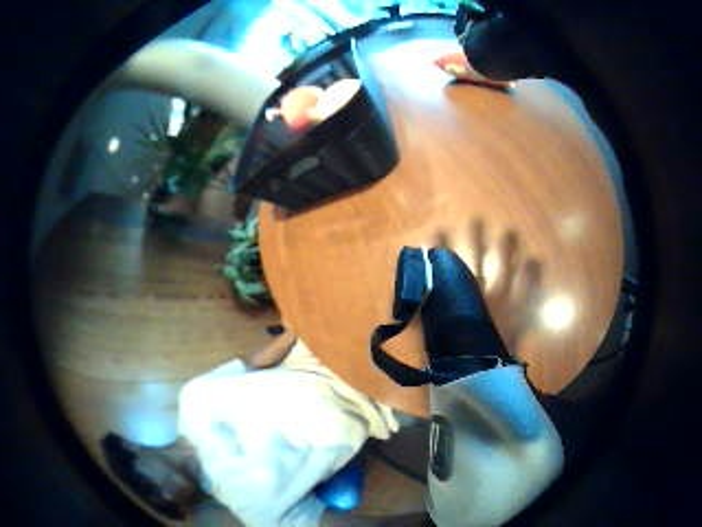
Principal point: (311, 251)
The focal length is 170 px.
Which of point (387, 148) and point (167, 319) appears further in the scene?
point (167, 319)

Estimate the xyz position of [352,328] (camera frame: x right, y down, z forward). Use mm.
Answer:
(57, 107, 224)

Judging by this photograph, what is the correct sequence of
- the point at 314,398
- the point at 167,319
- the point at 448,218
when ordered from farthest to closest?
the point at 167,319 > the point at 314,398 > the point at 448,218

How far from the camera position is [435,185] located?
0.176 metres

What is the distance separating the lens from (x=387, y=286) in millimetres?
201

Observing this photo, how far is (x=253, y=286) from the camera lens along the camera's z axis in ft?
3.138

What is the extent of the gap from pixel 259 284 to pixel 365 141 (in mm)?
945

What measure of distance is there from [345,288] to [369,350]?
9.3cm

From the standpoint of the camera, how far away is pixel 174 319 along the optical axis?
666mm

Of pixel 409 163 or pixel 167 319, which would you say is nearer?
pixel 409 163

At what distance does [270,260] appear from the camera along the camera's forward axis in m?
0.394

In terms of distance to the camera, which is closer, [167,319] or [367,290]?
[367,290]

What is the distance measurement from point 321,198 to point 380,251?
5.98 inches

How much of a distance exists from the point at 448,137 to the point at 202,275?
4.790 ft

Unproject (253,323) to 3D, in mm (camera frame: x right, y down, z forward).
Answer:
(-340, 420, 916)

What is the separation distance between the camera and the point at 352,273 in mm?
241

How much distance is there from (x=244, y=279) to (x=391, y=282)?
0.940 meters

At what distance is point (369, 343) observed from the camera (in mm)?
202

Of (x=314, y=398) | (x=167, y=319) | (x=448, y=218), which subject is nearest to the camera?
(x=448, y=218)

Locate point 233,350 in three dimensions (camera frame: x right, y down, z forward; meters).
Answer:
(-0.365, 0.460, 0.681)

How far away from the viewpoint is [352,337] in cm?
22.1

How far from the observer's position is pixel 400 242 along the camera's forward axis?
199 millimetres

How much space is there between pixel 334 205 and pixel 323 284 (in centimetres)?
13.7
